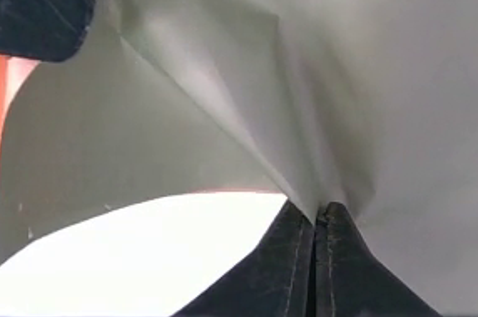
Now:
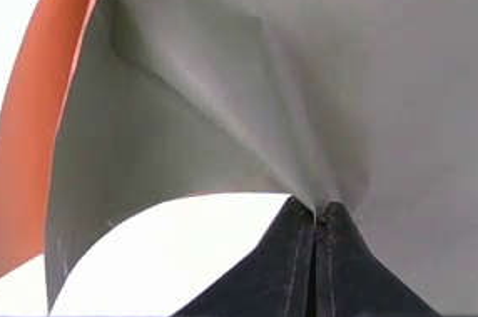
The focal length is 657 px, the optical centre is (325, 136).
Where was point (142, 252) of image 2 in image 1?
[144, 272]
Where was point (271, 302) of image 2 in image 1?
on the gripper
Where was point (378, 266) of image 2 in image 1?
on the gripper
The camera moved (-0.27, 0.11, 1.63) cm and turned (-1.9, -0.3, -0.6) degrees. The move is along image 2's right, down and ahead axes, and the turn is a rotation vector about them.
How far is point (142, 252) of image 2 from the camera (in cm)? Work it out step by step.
In image 1: (144, 272)
Lens distortion: small
With the camera's turn undone = (144, 272) rotated by (1.9, 0.3, 0.6) degrees = (148, 247)
Shift in x = 148 − 142 = 6 px, too small to triangulate
Depth ≈ 24.4 cm
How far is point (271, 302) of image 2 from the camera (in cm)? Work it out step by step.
In image 1: it moves with the camera, so can't triangulate
Depth ≈ 8.6 cm
